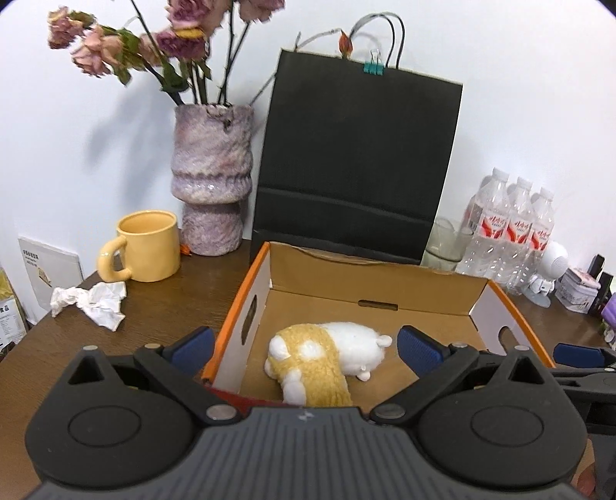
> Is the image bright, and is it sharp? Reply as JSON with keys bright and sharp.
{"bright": true, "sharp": true}
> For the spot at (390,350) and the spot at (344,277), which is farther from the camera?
spot at (344,277)
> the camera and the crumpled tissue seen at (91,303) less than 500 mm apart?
yes
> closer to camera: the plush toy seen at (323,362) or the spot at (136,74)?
plush toy seen at (323,362)
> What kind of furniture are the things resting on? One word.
Table
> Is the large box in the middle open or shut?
Open at the top
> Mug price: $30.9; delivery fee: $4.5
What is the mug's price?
The mug's price is $30.9.
